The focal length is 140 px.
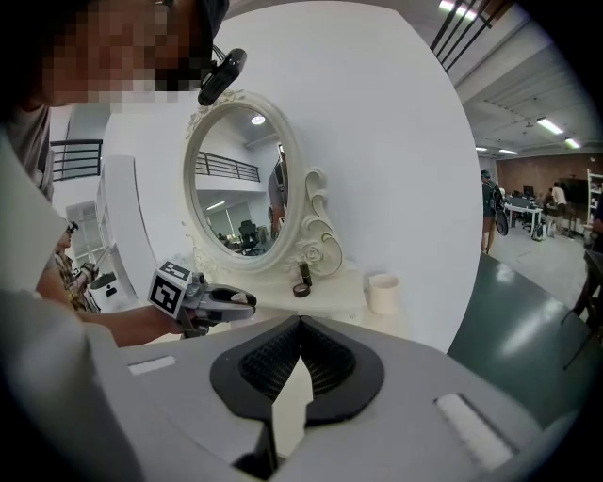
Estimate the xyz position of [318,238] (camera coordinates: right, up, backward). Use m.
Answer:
(0.049, 0.013, -0.425)

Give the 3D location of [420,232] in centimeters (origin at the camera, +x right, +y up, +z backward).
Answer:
(38.7, 3.6, -39.1)

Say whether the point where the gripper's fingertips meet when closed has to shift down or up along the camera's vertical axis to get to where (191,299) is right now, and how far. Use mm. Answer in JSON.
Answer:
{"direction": "down", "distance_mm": 53}

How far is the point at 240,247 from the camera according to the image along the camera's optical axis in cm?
57.7

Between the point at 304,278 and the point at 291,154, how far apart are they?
0.372m

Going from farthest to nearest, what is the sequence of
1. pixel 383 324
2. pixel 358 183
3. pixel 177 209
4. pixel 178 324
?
pixel 177 209 → pixel 358 183 → pixel 383 324 → pixel 178 324

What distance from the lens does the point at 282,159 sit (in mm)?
427

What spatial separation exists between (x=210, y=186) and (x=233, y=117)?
0.976 ft

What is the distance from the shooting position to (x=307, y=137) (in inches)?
14.66

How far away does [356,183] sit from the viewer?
0.392 meters

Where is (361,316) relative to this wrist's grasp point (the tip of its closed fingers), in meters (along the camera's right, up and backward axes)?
(0.167, -0.149, -0.243)

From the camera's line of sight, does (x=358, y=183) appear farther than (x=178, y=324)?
Yes

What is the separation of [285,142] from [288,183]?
127 mm

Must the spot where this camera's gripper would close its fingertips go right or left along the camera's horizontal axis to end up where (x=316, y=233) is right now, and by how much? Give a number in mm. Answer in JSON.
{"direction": "right", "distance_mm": 47}

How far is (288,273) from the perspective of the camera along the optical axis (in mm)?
483

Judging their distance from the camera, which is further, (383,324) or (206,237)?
(206,237)

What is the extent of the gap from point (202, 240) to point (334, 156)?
24.63 inches

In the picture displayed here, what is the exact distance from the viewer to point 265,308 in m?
0.408

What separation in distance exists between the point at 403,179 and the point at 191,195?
2.734 feet

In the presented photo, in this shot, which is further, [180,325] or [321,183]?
[321,183]

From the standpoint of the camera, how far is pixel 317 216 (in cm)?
40.8

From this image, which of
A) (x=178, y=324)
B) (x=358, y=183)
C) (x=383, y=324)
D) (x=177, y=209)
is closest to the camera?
(x=178, y=324)

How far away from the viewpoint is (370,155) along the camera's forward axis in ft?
1.200

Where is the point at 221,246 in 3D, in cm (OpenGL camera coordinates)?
(-36.4, -1.5, -59.5)

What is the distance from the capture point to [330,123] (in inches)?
13.90

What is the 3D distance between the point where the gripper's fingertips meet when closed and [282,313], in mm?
331

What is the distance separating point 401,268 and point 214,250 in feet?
2.424
